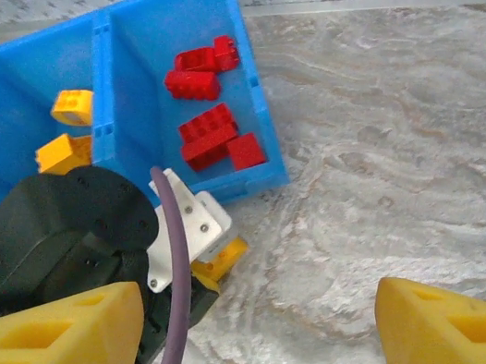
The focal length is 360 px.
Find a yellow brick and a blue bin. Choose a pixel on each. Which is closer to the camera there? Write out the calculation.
Yellow brick: pixel (72, 109), depth ≈ 45.1 cm
Blue bin: pixel (117, 50), depth ≈ 39.2 cm
Depths: 39.2 < 45.1
Answer: blue bin
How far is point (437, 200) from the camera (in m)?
0.35
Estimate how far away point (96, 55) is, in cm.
38.0
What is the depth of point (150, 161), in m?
0.40
